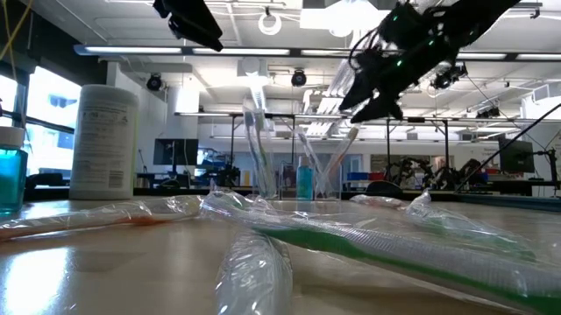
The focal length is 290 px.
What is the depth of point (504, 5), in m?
0.47
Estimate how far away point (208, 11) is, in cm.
37.9
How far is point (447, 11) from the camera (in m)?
0.47
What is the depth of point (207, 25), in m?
0.38
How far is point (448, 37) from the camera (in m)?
0.49
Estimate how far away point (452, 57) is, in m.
0.49
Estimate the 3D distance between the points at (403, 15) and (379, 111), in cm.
18.0
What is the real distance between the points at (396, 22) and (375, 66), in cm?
13.1
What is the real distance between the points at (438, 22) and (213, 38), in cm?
37.7
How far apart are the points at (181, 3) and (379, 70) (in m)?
0.32
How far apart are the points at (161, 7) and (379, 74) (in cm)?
35.6
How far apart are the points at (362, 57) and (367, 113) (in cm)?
13.3
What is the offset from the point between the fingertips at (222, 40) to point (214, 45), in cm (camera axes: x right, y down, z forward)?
-1.7, -0.1, 2.2
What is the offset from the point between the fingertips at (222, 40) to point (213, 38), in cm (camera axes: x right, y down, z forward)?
-1.8, -1.2, 2.2
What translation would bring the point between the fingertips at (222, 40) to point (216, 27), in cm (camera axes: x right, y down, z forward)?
-0.2, -0.5, -3.1
